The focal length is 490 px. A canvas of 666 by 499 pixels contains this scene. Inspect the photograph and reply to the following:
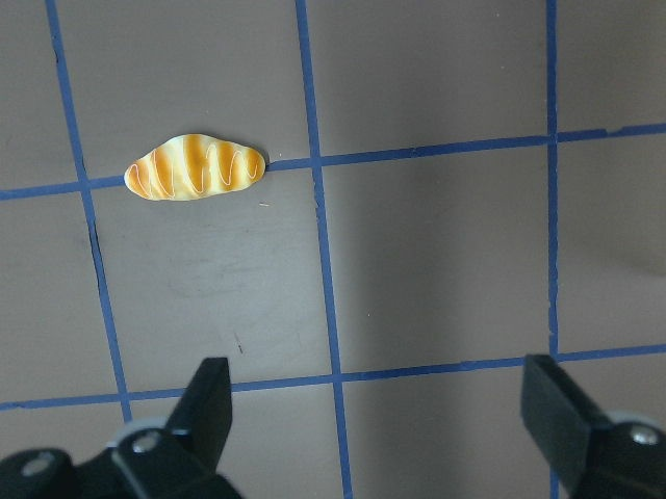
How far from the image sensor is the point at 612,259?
1.636 ft

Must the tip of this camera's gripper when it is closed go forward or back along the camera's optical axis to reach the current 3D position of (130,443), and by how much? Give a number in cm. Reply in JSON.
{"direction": "back", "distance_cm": 6.2}

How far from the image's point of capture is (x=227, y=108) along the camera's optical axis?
468 millimetres

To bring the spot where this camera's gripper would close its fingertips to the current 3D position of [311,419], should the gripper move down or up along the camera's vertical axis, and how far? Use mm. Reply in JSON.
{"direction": "down", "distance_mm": 150}

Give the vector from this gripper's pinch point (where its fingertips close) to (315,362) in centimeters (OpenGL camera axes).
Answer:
(-3.9, -8.4, -36.3)

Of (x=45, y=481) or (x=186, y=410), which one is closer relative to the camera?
(x=45, y=481)

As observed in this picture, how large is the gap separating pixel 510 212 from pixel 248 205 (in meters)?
0.26

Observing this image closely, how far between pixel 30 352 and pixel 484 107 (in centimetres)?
53.5

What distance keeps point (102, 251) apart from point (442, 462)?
43.2 cm

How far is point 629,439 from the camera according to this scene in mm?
98

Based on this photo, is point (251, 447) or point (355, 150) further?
point (251, 447)

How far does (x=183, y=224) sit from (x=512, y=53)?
360mm

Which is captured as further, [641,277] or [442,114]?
[641,277]

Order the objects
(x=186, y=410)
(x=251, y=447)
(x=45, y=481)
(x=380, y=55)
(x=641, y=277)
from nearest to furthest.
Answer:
(x=45, y=481)
(x=186, y=410)
(x=380, y=55)
(x=641, y=277)
(x=251, y=447)

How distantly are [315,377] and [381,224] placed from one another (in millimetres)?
182

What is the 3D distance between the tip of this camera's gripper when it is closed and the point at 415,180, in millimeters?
346

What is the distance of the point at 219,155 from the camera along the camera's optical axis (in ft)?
1.50

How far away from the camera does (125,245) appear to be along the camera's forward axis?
1.629ft

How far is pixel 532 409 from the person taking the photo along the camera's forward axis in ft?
0.45

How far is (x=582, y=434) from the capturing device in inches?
4.27

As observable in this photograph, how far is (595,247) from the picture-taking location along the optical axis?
496 millimetres

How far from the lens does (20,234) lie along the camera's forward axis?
0.49 metres

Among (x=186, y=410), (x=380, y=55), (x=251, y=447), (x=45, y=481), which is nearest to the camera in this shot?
(x=45, y=481)

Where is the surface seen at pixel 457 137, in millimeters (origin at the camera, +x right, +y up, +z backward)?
(113, 108, -474)

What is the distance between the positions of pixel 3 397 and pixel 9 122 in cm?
29.7

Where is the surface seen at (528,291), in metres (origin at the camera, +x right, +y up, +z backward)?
(0.194, -0.045, -0.506)

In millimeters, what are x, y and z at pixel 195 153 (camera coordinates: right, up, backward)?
(-137, 89, -455)
